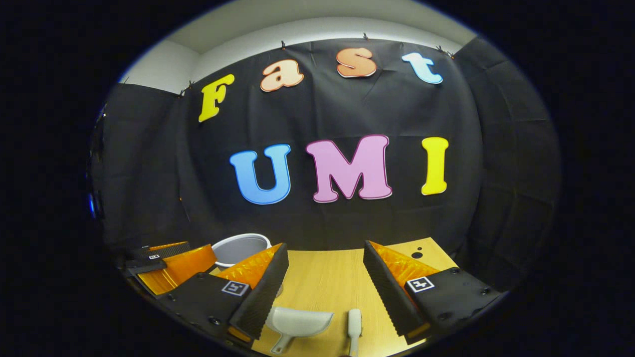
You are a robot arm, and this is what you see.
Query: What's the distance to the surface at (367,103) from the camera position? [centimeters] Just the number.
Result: 40.4
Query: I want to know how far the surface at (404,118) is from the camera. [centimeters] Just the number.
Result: 39.7
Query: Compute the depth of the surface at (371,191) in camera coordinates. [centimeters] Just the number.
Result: 46.9
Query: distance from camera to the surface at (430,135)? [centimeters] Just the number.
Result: 39.5
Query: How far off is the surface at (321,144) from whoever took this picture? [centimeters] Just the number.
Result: 45.0
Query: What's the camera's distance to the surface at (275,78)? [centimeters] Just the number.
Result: 40.7
